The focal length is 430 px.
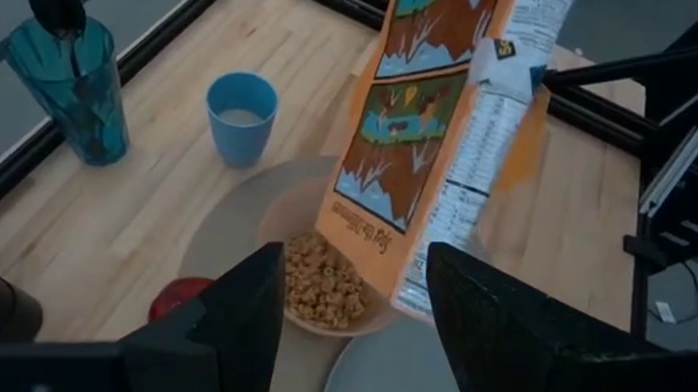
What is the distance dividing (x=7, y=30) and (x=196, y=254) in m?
1.801

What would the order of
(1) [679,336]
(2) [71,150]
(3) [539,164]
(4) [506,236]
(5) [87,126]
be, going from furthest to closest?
(1) [679,336] → (3) [539,164] → (4) [506,236] → (2) [71,150] → (5) [87,126]

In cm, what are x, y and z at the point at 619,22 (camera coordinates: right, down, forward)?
(158.3, -102.2, 259.5)

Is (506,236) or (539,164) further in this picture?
(539,164)

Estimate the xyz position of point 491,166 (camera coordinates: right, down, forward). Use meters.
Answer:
(0.079, -0.017, 0.246)

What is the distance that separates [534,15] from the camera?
0.242m

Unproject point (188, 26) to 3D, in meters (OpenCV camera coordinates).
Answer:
(-0.242, -0.257, 0.633)

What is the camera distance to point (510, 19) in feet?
0.799

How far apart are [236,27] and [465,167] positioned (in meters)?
0.533

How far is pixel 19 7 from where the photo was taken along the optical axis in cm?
167.9

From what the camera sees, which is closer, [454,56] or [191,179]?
[454,56]

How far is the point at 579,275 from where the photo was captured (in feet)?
1.902

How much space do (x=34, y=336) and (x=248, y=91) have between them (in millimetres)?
327

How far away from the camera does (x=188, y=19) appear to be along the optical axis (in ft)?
2.069

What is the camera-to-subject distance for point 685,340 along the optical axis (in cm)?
156.5

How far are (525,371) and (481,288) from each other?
0.054 ft

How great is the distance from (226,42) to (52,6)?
287 mm

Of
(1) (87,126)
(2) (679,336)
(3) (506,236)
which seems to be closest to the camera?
(1) (87,126)

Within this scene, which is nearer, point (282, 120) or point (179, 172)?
point (179, 172)

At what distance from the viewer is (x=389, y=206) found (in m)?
0.296

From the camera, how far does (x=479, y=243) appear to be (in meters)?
0.565

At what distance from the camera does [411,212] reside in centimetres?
26.8

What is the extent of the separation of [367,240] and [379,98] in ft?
0.426
